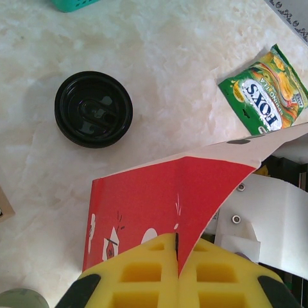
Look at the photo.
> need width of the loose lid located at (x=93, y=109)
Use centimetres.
8.9 cm.
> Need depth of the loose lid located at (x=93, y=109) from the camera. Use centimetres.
31.2 cm.
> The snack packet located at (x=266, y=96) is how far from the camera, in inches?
16.5 in.
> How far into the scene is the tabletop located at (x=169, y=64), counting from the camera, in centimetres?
39.4 cm.
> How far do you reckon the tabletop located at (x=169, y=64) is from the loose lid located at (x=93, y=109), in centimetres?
15.0 cm.
